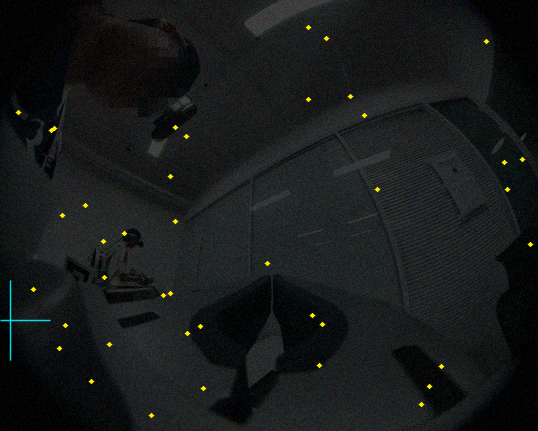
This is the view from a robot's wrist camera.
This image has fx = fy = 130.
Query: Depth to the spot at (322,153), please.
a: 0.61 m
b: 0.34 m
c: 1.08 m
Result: c
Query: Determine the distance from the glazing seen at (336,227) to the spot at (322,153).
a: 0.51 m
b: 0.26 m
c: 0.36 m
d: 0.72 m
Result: d
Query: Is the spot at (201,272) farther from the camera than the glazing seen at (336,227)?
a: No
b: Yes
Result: b
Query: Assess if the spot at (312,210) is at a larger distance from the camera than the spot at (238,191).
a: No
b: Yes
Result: a
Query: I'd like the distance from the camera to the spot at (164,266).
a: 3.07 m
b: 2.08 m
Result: b
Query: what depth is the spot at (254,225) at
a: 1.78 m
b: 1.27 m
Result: b
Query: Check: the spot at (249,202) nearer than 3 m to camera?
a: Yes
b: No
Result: a
